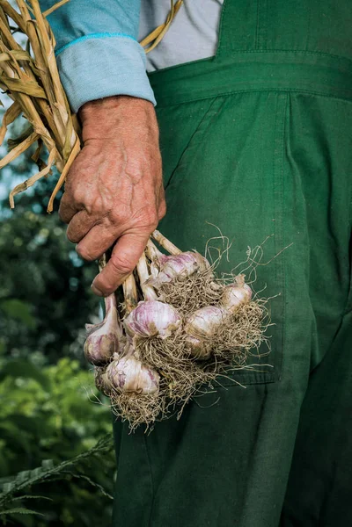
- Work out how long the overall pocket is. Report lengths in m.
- ~0.4m.
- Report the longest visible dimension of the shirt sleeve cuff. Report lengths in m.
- ~0.1m.
